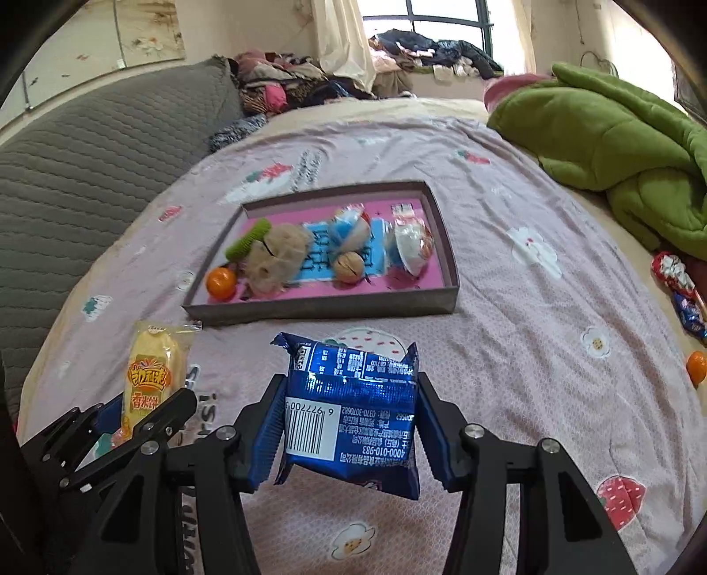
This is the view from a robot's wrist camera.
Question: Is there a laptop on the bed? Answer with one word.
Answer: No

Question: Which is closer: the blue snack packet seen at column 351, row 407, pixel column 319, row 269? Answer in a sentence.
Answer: It's the blue snack packet seen at column 351, row 407.

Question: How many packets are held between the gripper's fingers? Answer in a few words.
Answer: One packet

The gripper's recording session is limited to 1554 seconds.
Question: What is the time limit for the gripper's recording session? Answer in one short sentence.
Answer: The recording session is limited to 1554 seconds.

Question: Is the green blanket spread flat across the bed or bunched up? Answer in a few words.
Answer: Bunched up

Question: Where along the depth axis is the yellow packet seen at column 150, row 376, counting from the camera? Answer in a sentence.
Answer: It's about 5 inches away.

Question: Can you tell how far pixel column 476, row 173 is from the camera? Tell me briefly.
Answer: 16 inches.

